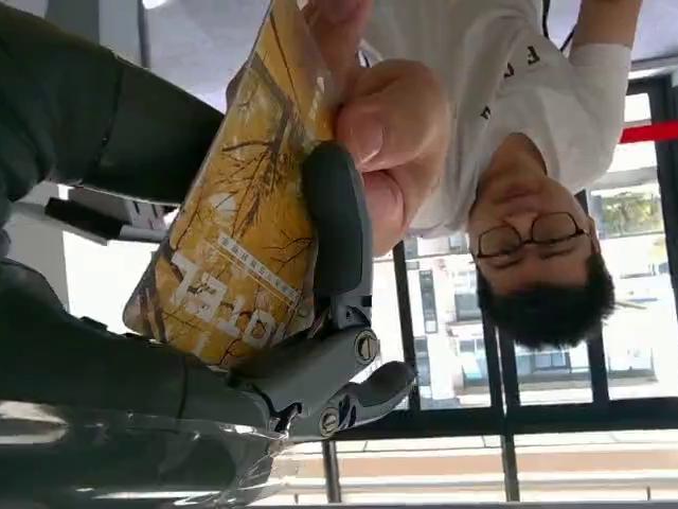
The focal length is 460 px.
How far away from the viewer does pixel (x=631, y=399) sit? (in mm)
3037

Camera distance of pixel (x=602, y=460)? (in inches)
124.4

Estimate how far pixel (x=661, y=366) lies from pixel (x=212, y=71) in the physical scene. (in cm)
335.7

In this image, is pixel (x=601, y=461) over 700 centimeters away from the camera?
no

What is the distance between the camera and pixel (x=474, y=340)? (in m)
3.404

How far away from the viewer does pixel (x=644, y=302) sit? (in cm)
308.9

